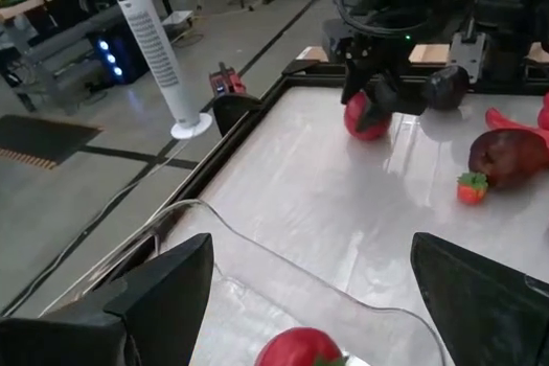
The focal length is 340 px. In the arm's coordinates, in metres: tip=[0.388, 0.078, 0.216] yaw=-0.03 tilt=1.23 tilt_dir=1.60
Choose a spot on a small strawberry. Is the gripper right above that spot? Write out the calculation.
Small strawberry: pixel (472, 187)
Going straight down, the gripper lands: below the picture
Error right in the picture ≈ 0.164 m
Error up in the picture ≈ 0.207 m
Picture right, in the arm's axes = (cos(yaw), sin(yaw)) = (cos(-0.03), sin(-0.03)) = (1.000, -0.030)
Picture up, in the arm's axes = (-sin(yaw), cos(yaw)) = (0.030, 1.000)
Move = error right · picture right + error up · picture up = 0.164 · (1.000, -0.030) + 0.207 · (0.030, 1.000) = (0.170, 0.202) m
Goal = tip + move = (0.388, 0.078) + (0.170, 0.202) = (0.558, 0.280) m
Distance to move = √(0.170² + 0.202²) = 0.264 m
Lined up (within 0.02 m)? 0.264 ≥ 0.02, so no
